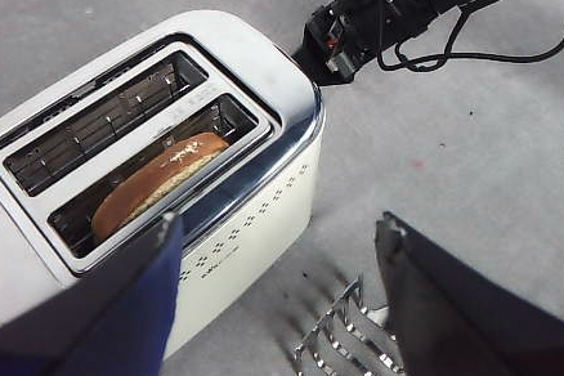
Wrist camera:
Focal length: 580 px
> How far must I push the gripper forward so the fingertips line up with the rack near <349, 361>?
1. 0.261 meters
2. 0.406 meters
1.
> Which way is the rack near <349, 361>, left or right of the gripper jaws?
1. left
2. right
2.
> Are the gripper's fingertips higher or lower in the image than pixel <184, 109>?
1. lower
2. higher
1.
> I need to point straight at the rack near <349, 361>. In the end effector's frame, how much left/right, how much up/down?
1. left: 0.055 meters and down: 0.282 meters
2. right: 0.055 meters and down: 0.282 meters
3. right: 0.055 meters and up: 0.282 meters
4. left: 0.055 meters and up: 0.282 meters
2.
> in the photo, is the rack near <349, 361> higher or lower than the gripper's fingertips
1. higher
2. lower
2.
